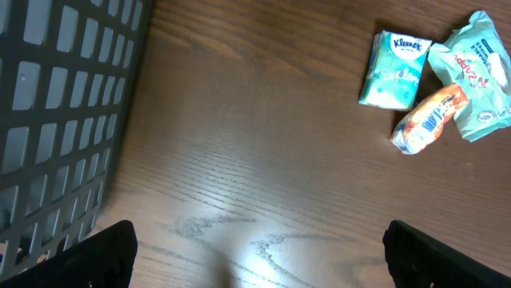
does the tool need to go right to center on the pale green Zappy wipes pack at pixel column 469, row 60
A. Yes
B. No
A
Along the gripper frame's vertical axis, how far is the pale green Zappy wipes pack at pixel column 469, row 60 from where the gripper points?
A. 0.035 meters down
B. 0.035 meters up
B
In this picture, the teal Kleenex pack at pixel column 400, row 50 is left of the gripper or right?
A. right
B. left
A
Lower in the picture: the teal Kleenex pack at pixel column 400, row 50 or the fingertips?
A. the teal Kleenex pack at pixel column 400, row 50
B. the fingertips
B
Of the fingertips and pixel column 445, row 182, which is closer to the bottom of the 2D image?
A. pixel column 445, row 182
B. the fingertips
B
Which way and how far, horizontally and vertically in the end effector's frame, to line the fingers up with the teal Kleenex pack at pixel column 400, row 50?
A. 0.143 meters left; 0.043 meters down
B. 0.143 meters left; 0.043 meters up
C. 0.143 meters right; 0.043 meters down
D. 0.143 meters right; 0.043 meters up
D
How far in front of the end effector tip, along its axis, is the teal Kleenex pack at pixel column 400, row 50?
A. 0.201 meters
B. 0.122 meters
A
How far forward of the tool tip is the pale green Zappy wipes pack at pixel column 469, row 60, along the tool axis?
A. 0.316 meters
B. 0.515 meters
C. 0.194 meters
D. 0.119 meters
C
